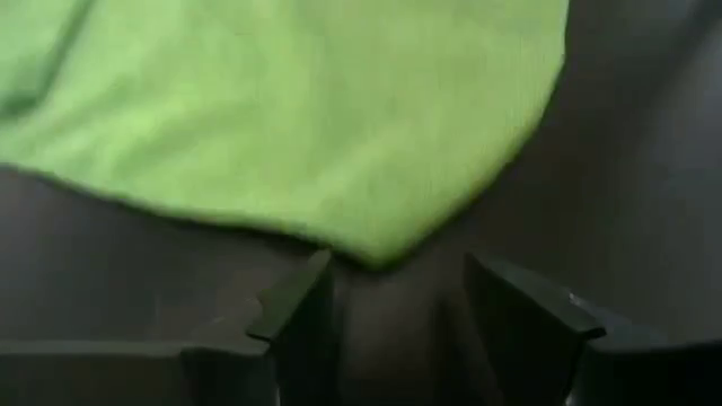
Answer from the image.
sensor-to-spot at pixel (597, 206) distance: 6 in
sensor-to-spot at pixel (138, 104) distance: 6 in
sensor-to-spot at pixel (385, 222) distance: 5 in
